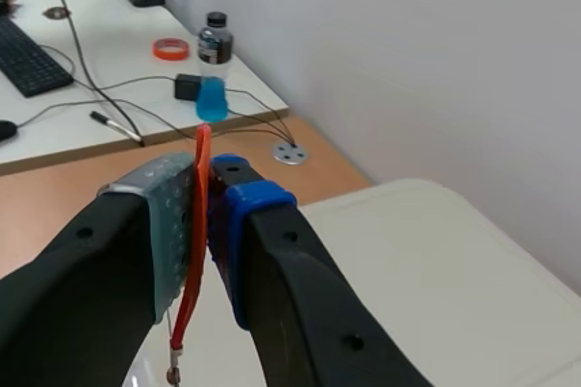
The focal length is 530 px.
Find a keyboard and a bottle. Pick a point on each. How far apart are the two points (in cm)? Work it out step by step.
Keyboard: pixel (31, 69), depth ≈ 118.3 cm
Bottle: pixel (215, 40), depth ≈ 99.9 cm
Difference in the image plane ≈ 42.5 cm
Depth difference = 118.3 - 99.9 = 18.4 cm
Distance = sqrt(difference in the image plane^2 + depth difference^2) = sqrt(42.5^2 + 18.4^2) = 46.3 cm
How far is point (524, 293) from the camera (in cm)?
53.1
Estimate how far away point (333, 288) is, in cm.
7.5
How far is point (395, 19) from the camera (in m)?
0.854
